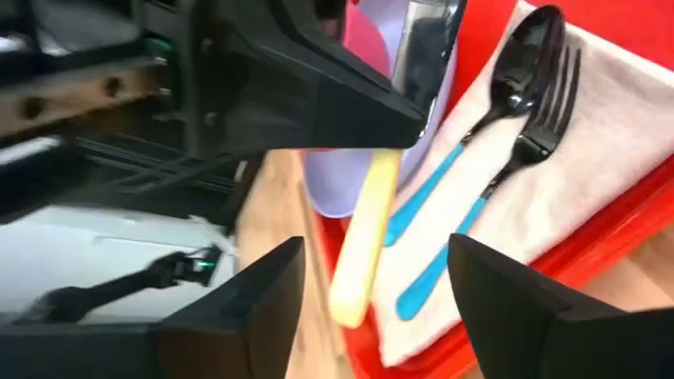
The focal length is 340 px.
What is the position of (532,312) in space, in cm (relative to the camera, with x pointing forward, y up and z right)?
(6.3, -2.3, 3.6)

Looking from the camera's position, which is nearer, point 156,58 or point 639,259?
point 156,58

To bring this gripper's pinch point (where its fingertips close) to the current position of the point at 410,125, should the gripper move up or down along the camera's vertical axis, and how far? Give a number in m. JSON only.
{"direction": "up", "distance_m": 0.040}

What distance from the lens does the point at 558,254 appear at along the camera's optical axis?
0.176 meters

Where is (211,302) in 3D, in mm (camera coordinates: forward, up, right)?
(64, -21, -25)

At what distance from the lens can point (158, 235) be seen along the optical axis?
2049 mm

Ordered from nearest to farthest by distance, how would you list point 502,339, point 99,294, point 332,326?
point 502,339 → point 332,326 → point 99,294

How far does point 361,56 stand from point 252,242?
524mm

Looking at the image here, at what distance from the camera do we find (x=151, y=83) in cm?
11.0

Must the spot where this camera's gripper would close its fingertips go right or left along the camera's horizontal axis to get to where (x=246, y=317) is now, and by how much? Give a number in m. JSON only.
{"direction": "left", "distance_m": 0.027}

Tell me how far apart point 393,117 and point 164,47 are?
0.076 m

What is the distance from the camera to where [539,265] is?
0.182m

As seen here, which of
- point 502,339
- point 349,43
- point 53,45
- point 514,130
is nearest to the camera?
point 502,339

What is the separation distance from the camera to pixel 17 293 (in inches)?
69.90

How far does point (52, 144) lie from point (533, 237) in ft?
0.696

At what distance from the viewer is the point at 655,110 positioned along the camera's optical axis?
5.91 inches

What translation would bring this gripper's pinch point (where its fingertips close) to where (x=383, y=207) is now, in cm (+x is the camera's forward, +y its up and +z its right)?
(1.3, 1.2, 0.4)

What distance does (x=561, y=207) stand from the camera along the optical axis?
0.175 meters

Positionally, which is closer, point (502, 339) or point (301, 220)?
point (502, 339)

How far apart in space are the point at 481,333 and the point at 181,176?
2.668 ft

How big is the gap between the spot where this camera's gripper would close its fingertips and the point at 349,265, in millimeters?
14

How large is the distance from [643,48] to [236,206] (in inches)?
32.46

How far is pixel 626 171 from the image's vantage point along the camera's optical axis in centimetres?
15.5

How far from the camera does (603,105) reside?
6.65 inches

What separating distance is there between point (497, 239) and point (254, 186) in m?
0.674

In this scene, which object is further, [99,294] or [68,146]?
[99,294]

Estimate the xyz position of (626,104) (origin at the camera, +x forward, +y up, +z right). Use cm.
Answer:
(16.1, 4.1, 13.5)
